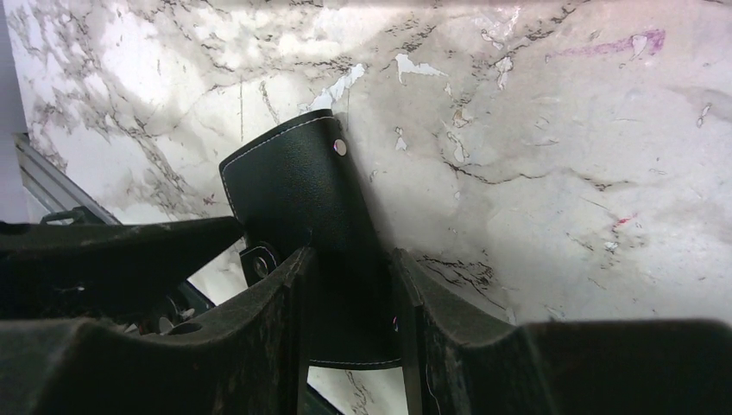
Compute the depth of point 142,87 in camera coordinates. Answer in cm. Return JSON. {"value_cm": 24.6}
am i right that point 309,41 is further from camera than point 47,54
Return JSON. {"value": false}
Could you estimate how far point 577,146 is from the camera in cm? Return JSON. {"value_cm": 10.5}
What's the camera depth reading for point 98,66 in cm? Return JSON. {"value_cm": 27.8}
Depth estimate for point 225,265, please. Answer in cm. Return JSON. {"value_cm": 23.5}
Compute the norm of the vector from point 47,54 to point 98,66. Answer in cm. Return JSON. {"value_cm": 10.7}
